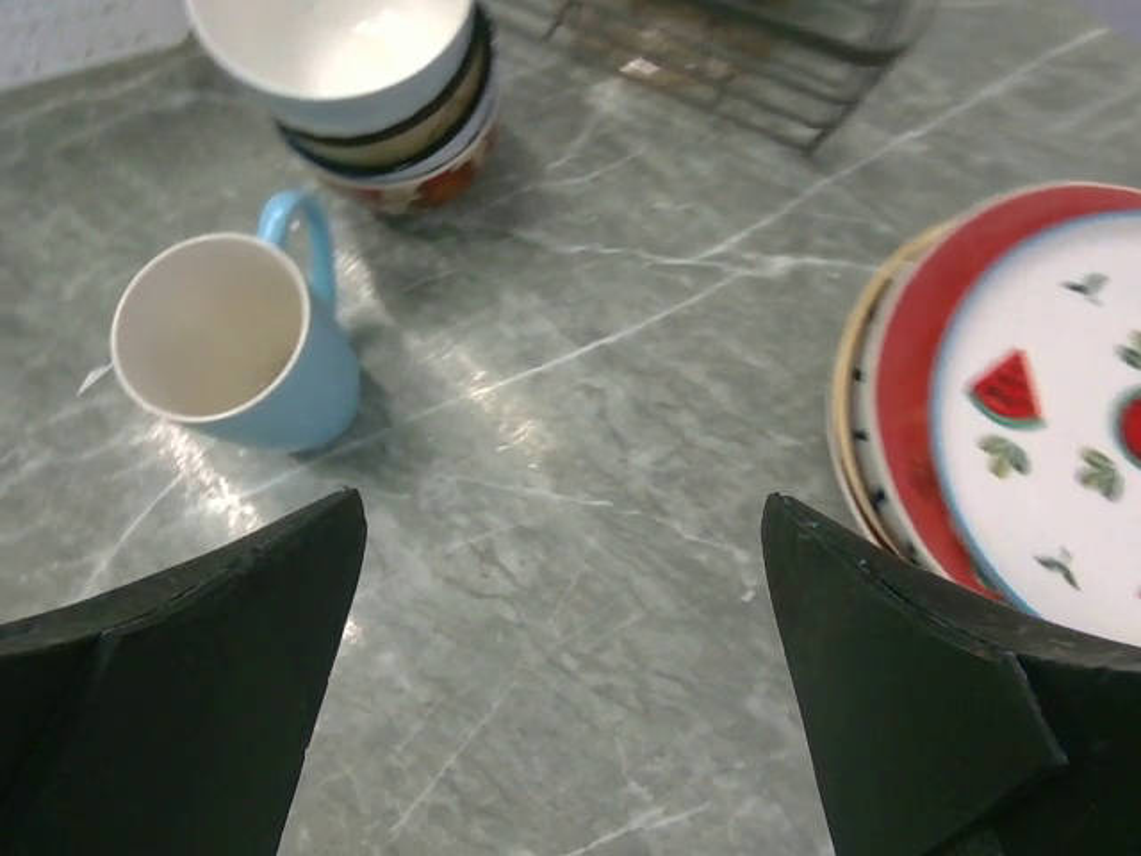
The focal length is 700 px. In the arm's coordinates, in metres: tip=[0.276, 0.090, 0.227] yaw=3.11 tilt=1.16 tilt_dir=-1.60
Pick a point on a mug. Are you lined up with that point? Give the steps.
Mug: pixel (232, 348)
Going straight down, the gripper lands at: (582, 581)
Offset right in the picture ≈ -0.171 m
Offset up in the picture ≈ 0.108 m
Picture right, in the arm's axes = (cos(yaw), sin(yaw)) = (cos(3.11), sin(3.11)) = (-1.000, 0.032)
Picture up, in the arm's axes = (-sin(yaw), cos(yaw)) = (-0.032, -1.000)
Move = offset right × picture right + offset up × picture up = -0.171 × (-1.000, 0.032) + 0.108 × (-0.032, -1.000) = (0.168, -0.113) m
Goal = tip + move = (0.276, 0.090) + (0.168, -0.113) = (0.444, -0.023) m
Length of the move = √(0.168² + (-0.113)²) = 0.202 m
Lined up (within 0.02 m)? 0.202 ≥ 0.02, so no
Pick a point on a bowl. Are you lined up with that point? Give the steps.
Bowl: pixel (339, 66)
Going straight down, the gripper lands at: (582, 581)
Offset right in the picture ≈ -0.107 m
Offset up in the picture ≈ 0.217 m
Picture right, in the arm's axes = (cos(yaw), sin(yaw)) = (cos(3.11), sin(3.11)) = (-1.000, 0.032)
Picture up, in the arm's axes = (-sin(yaw), cos(yaw)) = (-0.032, -1.000)
Move = offset right × picture right + offset up × picture up = -0.107 × (-1.000, 0.032) + 0.217 × (-0.032, -1.000) = (0.100, -0.220) m
Goal = tip + move = (0.276, 0.090) + (0.100, -0.220) = (0.376, -0.130) m
Length of the move = √(0.100² + (-0.220)²) = 0.242 m
Lined up (within 0.02 m)? 0.242 ≥ 0.02, so no
